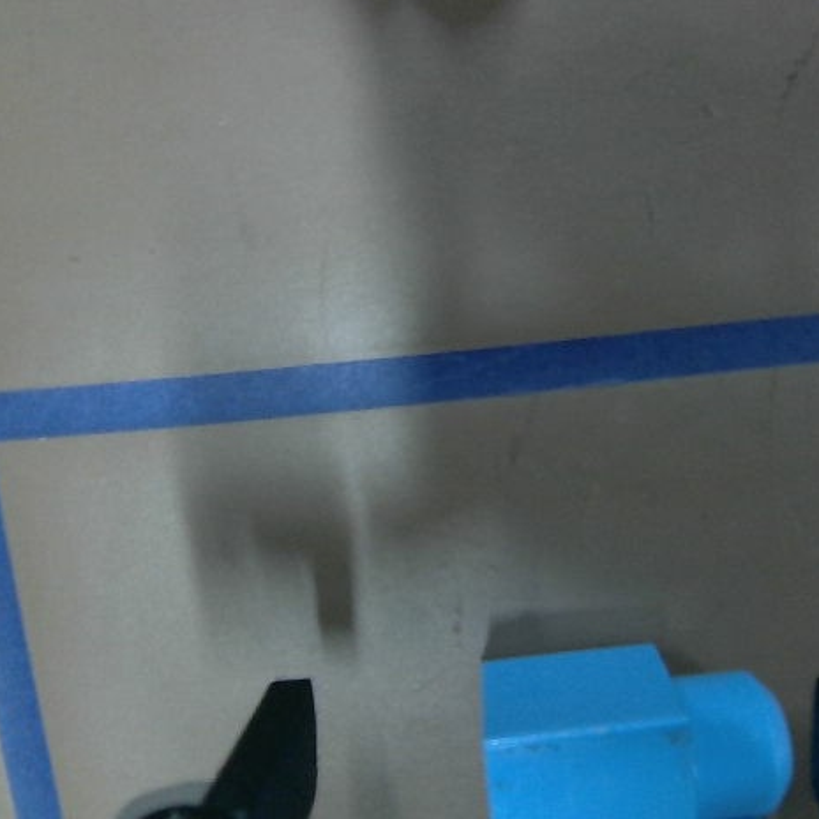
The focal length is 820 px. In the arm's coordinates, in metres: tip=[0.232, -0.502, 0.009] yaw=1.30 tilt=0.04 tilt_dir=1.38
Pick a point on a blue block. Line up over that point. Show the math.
Blue block: at (597, 735)
Where the gripper would land: (569, 692)
Offset right in the image ≈ 0.003 m
Offset up in the image ≈ -0.001 m
Image right, in the arm's axes = (cos(yaw), sin(yaw)) = (cos(1.30), sin(1.30)) = (0.267, 0.964)
Image up, in the arm's axes = (-sin(yaw), cos(yaw)) = (-0.964, 0.267)
Move = offset right × image right + offset up × image up = 0.003 × (0.267, 0.964) + (-0.001) × (-0.964, 0.267) = (0.002, 0.003) m
Goal = tip + move = (0.232, -0.502) + (0.002, 0.003) = (0.234, -0.499) m
Length of the move = √(0.002² + 0.003²) = 0.004 m
Lined up to begin with (within 0.02 m)? 0.004 < 0.02, so yes
